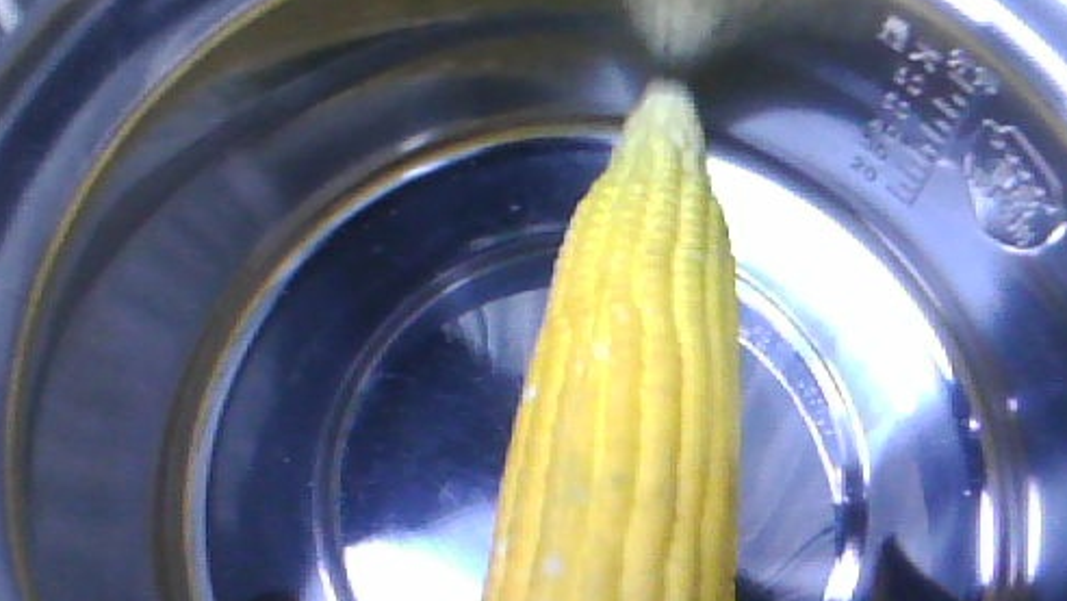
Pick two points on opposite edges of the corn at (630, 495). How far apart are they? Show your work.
Actual size ~ 4.4 cm
Edge pixels: (503, 483), (736, 506)
Size in pixels = sqrt((736 - 503)**2 + (506 - 483)**2) = 234 px
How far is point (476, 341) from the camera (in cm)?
27.6
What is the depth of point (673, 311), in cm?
20.6
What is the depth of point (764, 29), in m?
0.23
